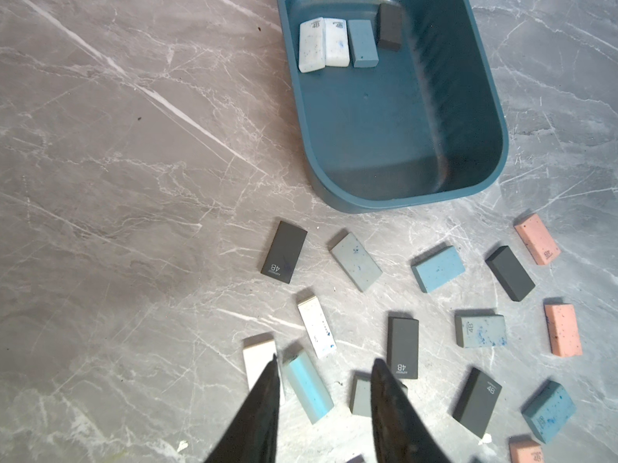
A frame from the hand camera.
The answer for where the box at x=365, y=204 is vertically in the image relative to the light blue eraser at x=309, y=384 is up.
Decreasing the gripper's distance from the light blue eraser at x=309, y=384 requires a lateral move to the left.
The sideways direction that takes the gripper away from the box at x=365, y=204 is left.
